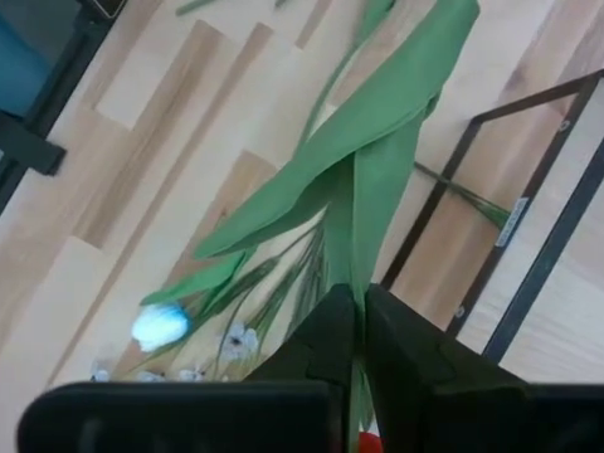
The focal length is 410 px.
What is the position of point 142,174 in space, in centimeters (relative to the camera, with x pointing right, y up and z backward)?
(-13.4, 4.4, -35.1)

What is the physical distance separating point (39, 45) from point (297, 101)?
0.234m

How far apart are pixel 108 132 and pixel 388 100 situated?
0.317m

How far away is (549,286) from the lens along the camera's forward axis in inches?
9.44

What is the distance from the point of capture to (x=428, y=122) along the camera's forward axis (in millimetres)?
374

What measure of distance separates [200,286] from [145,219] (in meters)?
0.076

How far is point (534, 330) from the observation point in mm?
241

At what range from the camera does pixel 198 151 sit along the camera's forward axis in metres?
0.354

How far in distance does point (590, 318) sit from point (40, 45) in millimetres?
481

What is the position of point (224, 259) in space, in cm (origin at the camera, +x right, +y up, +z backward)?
(-6.5, -2.8, -34.9)

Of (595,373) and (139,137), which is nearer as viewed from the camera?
(595,373)

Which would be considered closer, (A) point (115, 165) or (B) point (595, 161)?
(B) point (595, 161)

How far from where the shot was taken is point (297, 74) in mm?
358

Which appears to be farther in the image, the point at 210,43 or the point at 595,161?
the point at 210,43

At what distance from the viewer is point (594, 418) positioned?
3.5 centimetres

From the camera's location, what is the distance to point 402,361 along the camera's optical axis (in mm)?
69

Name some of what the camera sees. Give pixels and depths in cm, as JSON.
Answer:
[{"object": "pale blue-white tulip", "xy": [159, 326], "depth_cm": 33.4}]

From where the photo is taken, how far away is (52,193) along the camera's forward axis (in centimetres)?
34.4
